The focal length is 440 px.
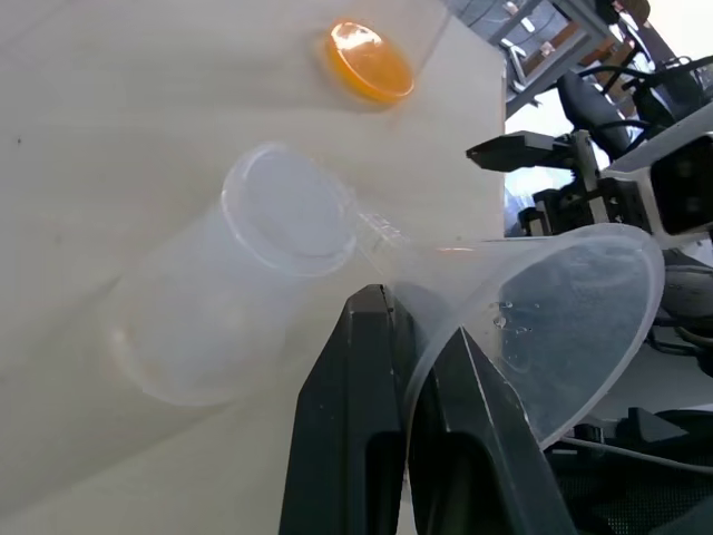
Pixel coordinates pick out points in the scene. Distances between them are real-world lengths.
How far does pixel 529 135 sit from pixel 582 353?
158 millimetres

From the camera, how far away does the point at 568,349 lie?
119 millimetres

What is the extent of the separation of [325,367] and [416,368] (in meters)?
0.01

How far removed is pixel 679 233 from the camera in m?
0.23

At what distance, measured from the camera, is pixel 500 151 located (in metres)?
0.23

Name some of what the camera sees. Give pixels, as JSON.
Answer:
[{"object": "funnel", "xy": [535, 323]}]

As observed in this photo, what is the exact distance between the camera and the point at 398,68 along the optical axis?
0.42 metres

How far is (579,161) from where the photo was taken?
0.852 ft

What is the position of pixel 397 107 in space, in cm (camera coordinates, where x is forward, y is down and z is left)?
(40.3, -14.9, -3.7)

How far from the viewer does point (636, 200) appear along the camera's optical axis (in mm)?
245

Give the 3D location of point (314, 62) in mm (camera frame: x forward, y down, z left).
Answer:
(372, -176, 36)

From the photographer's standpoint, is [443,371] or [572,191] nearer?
[443,371]

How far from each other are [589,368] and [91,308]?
20.4cm

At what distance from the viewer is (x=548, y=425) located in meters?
0.12

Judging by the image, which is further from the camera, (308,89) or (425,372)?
(308,89)

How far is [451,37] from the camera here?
531mm

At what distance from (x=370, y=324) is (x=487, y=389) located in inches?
0.83

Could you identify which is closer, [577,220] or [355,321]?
[355,321]
